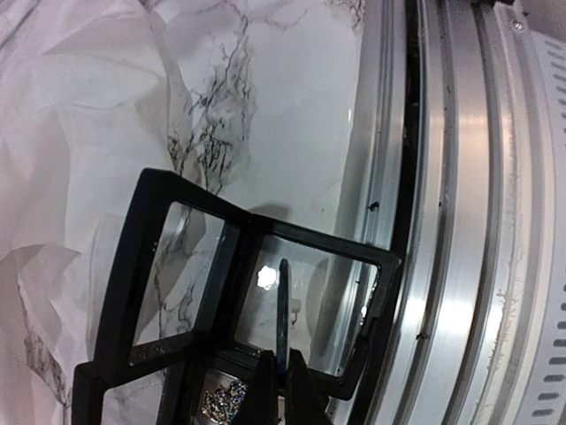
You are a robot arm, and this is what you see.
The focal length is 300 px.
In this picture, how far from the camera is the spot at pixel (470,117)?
14.8cm.
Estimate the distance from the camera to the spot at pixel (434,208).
14.5cm.
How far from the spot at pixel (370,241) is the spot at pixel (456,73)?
12.0cm.
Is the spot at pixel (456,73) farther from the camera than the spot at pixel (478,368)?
Yes.
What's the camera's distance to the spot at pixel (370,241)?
15.3cm.
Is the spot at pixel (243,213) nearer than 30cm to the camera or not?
Yes.
